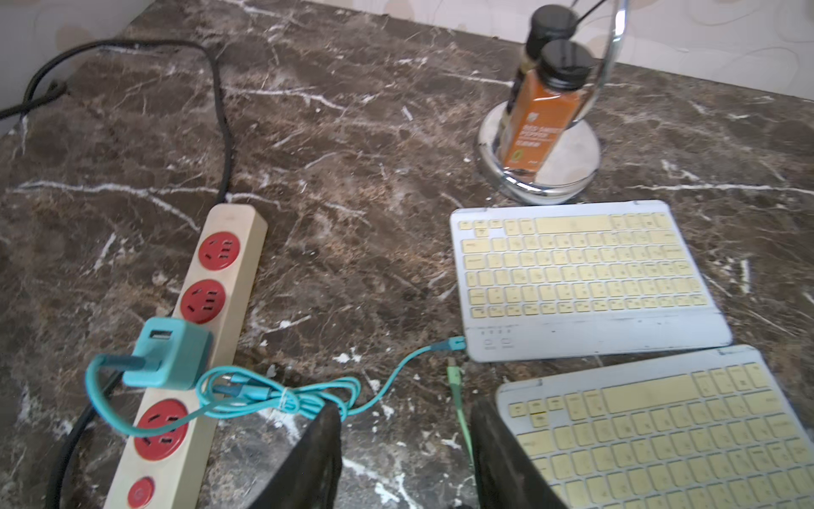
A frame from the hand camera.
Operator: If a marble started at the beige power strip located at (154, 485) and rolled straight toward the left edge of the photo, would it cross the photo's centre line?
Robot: No
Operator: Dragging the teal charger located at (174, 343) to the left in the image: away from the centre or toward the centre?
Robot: Away from the centre
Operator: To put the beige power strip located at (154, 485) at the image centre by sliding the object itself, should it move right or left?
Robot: Right
